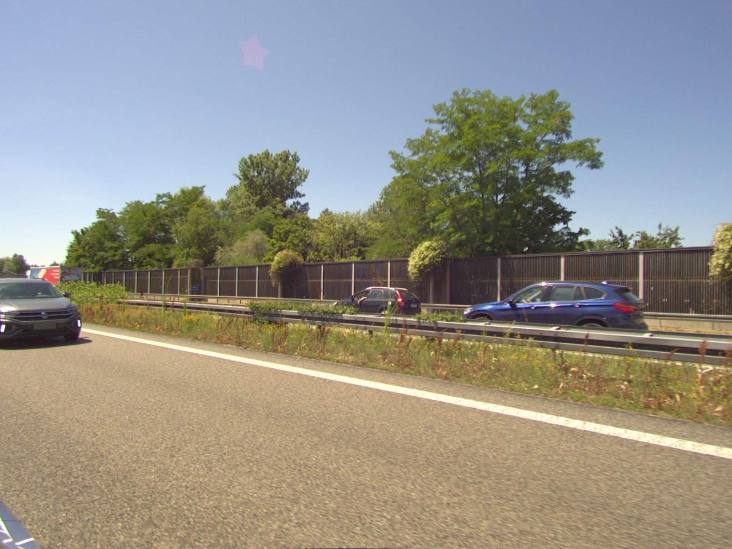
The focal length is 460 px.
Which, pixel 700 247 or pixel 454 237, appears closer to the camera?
pixel 700 247

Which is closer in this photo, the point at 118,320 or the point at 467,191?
the point at 118,320

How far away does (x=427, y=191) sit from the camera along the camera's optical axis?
37.7m

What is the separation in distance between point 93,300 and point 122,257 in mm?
56959

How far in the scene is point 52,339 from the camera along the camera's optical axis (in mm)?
11503

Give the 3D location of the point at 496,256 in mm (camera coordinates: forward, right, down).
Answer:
(29794, 8416, -1124)

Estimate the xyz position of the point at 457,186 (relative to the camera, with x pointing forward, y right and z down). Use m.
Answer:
(32.33, 6.41, -5.99)

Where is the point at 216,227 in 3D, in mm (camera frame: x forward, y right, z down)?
(61063, -20255, -6241)

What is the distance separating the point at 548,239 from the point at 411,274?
9356 mm

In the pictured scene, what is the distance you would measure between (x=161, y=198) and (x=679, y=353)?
74485 mm

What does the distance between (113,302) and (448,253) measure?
68.5ft

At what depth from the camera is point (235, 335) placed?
1193 cm

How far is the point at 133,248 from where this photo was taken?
219ft

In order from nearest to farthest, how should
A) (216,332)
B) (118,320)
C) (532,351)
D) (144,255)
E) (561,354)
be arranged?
(532,351), (561,354), (216,332), (118,320), (144,255)

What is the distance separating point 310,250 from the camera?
47830mm

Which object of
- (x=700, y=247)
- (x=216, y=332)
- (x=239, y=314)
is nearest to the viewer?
(x=216, y=332)

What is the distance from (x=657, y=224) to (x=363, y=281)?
21.9 m

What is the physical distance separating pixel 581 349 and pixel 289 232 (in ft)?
149

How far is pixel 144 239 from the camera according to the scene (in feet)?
215

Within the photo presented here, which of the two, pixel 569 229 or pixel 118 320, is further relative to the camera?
pixel 569 229

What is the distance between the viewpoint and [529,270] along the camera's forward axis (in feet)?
92.9

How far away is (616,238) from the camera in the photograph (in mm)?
34251

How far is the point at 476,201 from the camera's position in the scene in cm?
2926
